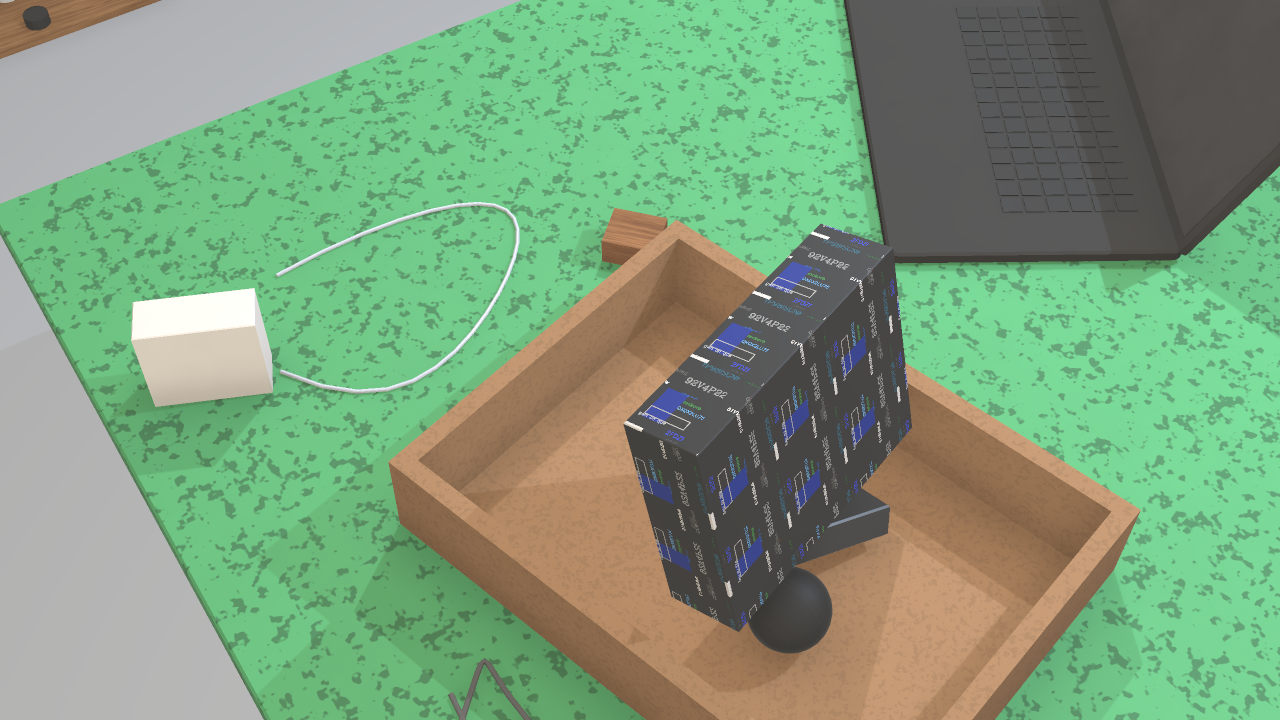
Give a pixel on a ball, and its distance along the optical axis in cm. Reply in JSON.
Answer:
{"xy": [794, 614], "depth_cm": 103.5}

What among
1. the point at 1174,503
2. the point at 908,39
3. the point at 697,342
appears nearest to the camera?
the point at 1174,503

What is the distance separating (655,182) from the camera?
4.451ft

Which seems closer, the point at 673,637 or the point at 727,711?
the point at 727,711

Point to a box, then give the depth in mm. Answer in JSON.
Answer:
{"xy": [202, 347], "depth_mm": 1159}

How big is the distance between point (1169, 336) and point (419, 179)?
0.620 m

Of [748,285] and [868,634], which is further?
[748,285]

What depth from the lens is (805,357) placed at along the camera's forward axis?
0.969 metres

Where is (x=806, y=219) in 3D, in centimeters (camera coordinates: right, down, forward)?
(13.7, -11.6, 133.1)

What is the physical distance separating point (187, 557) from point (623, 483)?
1.012 ft

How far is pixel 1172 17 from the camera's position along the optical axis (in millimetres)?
1383

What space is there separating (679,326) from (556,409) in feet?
0.406

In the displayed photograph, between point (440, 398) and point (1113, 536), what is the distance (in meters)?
0.492

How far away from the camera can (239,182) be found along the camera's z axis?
1.351 m

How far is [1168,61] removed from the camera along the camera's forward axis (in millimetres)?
1373

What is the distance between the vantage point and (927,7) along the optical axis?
1.487 metres

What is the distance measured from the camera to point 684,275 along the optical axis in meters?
1.239

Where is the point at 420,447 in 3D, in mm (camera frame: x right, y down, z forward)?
(-148, 59, 1089)

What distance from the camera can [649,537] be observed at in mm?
1131
